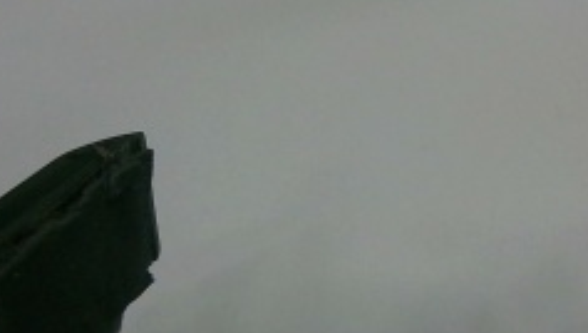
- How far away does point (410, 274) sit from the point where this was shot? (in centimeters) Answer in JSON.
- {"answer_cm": 17.8}
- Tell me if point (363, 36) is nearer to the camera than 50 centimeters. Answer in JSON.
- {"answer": true}
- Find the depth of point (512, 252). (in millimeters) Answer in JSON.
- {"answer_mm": 181}
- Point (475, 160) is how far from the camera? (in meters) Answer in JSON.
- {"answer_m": 0.212}
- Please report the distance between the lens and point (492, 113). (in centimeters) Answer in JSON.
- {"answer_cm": 23.1}
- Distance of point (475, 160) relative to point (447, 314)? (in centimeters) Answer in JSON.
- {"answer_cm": 7.1}
